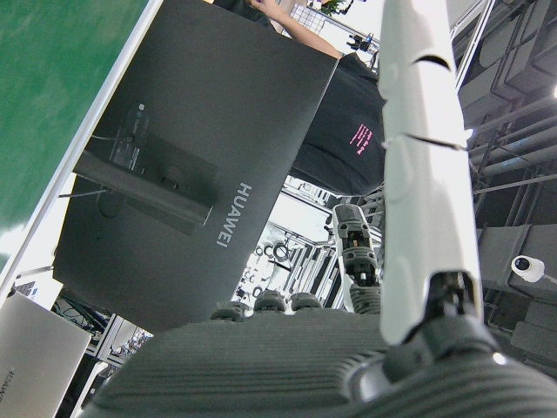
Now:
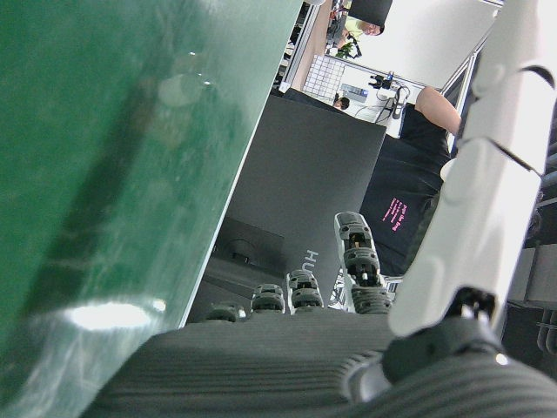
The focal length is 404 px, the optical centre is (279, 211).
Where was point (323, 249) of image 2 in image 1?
[258, 184]
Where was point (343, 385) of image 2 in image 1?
on the gripper
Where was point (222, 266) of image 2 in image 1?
[144, 186]
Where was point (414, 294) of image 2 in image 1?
moved
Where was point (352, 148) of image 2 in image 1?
[298, 78]
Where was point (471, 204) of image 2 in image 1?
moved
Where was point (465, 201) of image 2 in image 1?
moved
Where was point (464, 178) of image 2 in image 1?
moved
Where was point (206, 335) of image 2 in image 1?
on the gripper
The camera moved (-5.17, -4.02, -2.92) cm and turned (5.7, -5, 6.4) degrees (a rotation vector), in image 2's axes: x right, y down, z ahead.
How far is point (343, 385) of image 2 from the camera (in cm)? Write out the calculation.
Match in image 1: it moves with the camera, so can't triangulate
Depth by eye ≈ 7.0 cm
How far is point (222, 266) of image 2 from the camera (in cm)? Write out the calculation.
Match in image 1: (144, 186)
Lens distortion: small
With the camera's turn undone = (144, 186) rotated by (-5.7, 5, -6.4) degrees = (182, 239)
Parallax in x = 182 - 222 = -40 px
Pixels from centre = 182 - 279 = -97 px
Depth = (focal length × move right - pixels from centre × move ahead) / parallax = (404 × (-5.17) - (-97) × (-2.92)) / (-40) = (-2088.68 - 283.24) / (-40) = -2371.92 / (-40) = 59.3 cm
